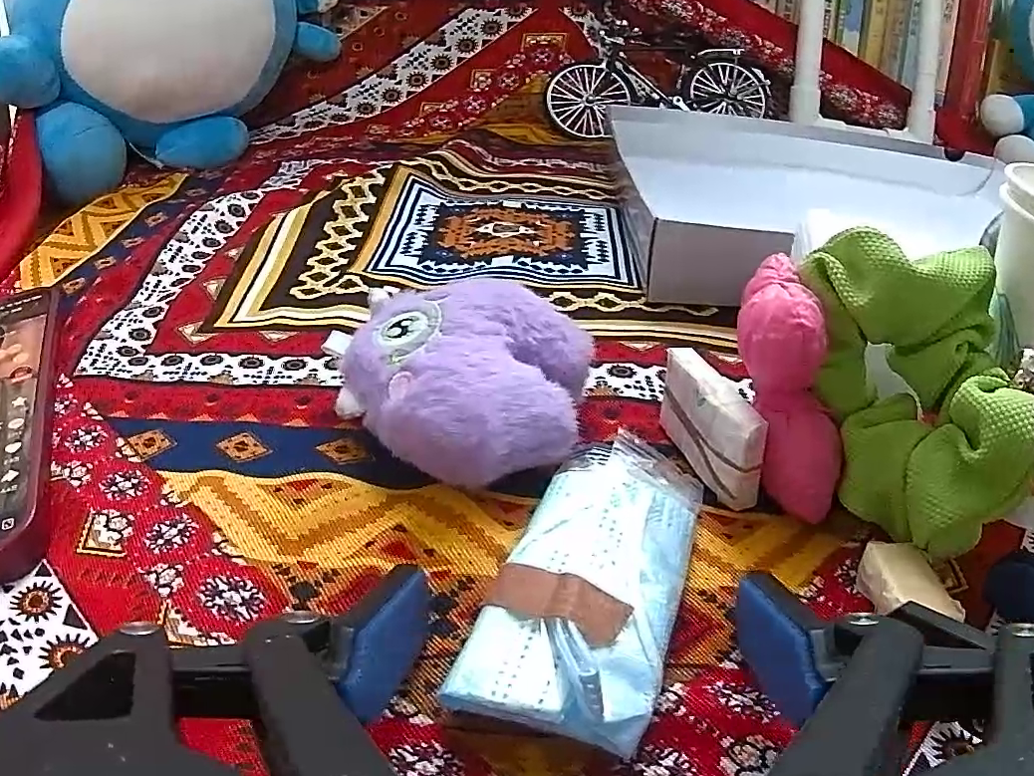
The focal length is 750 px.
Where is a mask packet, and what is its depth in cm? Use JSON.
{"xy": [583, 604], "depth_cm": 14.3}
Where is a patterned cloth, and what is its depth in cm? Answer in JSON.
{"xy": [214, 494], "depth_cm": 18.3}
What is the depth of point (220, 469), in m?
0.19
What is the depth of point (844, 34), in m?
0.60
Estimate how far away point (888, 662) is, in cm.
8.5
